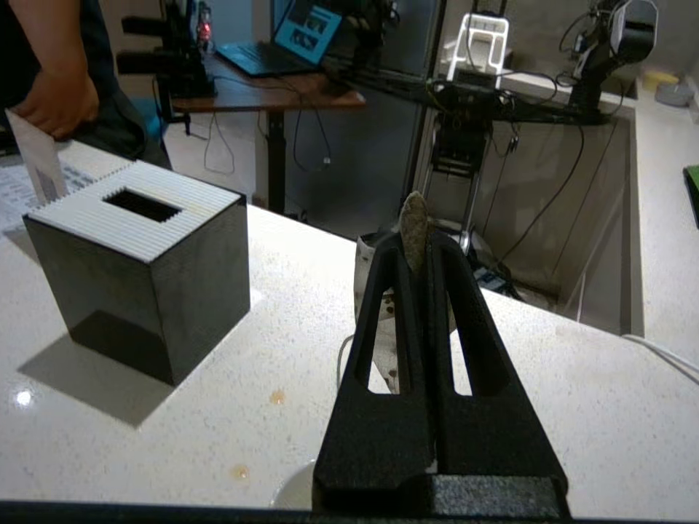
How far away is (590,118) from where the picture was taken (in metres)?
1.245

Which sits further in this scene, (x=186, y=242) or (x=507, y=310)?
(x=507, y=310)

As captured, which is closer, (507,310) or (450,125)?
(507,310)

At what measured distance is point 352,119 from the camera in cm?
167.6

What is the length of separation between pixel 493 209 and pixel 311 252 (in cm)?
114.4

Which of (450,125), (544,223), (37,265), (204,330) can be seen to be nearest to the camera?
(204,330)

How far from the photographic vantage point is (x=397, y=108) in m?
1.591

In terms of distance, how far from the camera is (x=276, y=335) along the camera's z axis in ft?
1.742

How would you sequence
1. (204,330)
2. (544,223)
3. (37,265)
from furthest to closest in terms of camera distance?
(544,223) > (37,265) > (204,330)

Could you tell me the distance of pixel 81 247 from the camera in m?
0.405

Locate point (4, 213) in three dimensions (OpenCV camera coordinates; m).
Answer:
(-0.469, -0.066, 0.667)

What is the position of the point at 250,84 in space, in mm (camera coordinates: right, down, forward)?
(-285, -515, 1383)

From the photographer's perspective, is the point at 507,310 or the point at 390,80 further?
the point at 390,80

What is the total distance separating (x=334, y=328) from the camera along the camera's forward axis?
546mm

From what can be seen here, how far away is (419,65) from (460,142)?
0.418 metres

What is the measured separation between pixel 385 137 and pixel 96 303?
136.1 cm

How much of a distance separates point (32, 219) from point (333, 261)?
34.1cm

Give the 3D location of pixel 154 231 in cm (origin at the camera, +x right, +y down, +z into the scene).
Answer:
(-16.7, -2.6, 41.3)

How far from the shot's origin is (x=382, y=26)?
4.391 feet

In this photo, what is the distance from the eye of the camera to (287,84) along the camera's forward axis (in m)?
1.401

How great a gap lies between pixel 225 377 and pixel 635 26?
1.096m

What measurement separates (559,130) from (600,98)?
174 millimetres

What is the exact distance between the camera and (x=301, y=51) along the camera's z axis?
1.548 m
